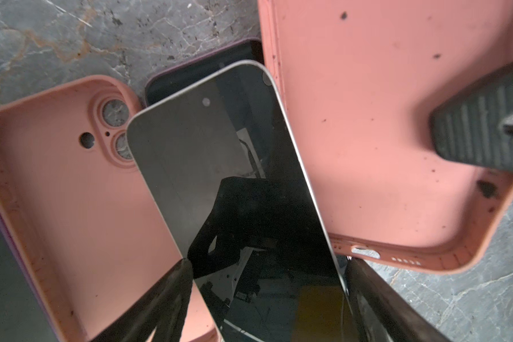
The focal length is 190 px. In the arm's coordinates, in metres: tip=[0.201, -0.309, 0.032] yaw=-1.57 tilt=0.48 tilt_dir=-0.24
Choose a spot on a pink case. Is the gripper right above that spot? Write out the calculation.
Pink case: pixel (366, 63)
Spot straight below the gripper: (265, 252)
Gap right in the image ≈ 0.028 m
Gap up in the image ≈ 0.081 m
Image right, in the arm's axes = (cos(yaw), sin(yaw)) = (cos(-1.57), sin(-1.57)) = (0.001, -1.000)
Image up, in the arm's axes = (-sin(yaw), cos(yaw)) = (1.000, 0.001)
Move = gap right · image right + gap up · image up = 0.028 · (0.001, -1.000) + 0.081 · (1.000, 0.001) = (0.081, -0.028) m
Goal = tip + move = (0.201, -0.309) + (0.081, -0.028) = (0.282, -0.337) m
Length of the move = √(0.081² + (-0.028)²) = 0.086 m
Lined up (within 0.02 m)? 0.086 ≥ 0.02, so no
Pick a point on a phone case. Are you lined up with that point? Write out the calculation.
Phone case: pixel (94, 247)
Spot straight below the gripper: (265, 252)
Gap right in the image ≈ -0.094 m
Gap up in the image ≈ 0.008 m
Image right, in the arm's axes = (cos(yaw), sin(yaw)) = (cos(-1.57), sin(-1.57)) = (0.001, -1.000)
Image up, in the arm's axes = (-sin(yaw), cos(yaw)) = (1.000, 0.001)
Move = gap right · image right + gap up · image up = -0.094 · (0.001, -1.000) + 0.008 · (1.000, 0.001) = (0.008, 0.094) m
Goal = tip + move = (0.201, -0.309) + (0.008, 0.094) = (0.209, -0.215) m
Length of the move = √(0.008² + 0.094²) = 0.094 m
Lined up (within 0.02 m)? 0.094 ≥ 0.02, so no
